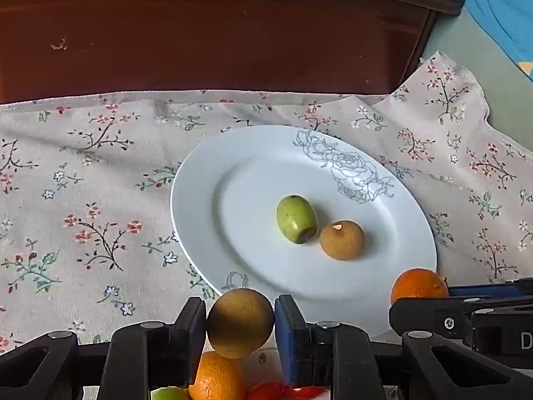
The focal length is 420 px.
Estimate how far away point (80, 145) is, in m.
0.329
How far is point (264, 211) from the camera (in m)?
0.311
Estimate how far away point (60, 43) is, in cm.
30.1
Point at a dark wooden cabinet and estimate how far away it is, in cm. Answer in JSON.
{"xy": [198, 29], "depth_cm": 33.6}
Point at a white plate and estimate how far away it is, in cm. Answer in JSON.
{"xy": [243, 256], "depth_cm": 27.8}
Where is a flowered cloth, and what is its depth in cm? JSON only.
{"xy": [16, 210], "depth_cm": 27.0}
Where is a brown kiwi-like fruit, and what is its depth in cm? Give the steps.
Location: (239, 322)
Edges: (224, 294), (255, 351)
Apparent size = sqrt((255 - 224)^2 + (351 - 294)^2) = 65 px
Real size: about 2.4 cm
Distance from the camera = focal length * real size / apparent size = 420 * 2.4 / 65 = 15.5 cm
